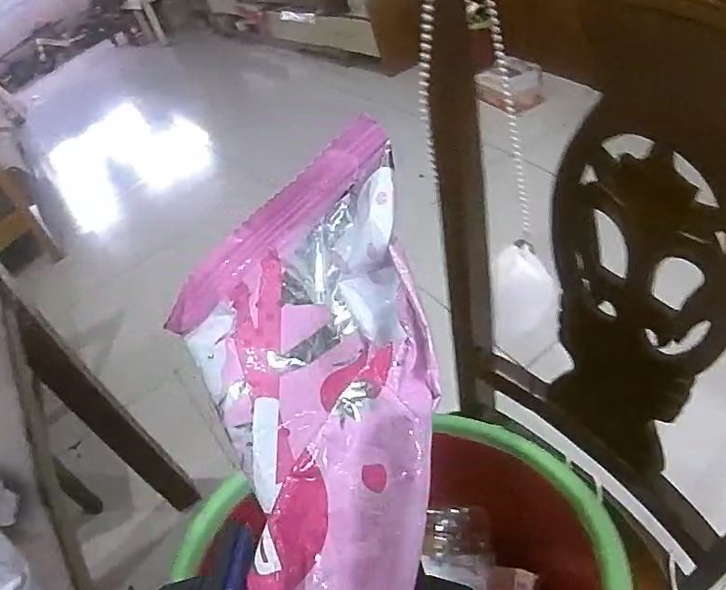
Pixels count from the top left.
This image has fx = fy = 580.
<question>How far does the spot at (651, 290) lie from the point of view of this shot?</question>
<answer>~37.8 cm</answer>
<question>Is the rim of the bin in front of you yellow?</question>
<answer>No, the bin's rim is green.</answer>
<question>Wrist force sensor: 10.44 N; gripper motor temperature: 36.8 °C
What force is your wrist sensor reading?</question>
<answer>10.44 N</answer>
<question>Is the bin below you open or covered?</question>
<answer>The bin is open, with some things visible inside it.</answer>
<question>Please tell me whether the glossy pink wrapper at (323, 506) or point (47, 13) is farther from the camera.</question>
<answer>point (47, 13)</answer>
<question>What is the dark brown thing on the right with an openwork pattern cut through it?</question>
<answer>It is a carved wooden chair back.</answer>
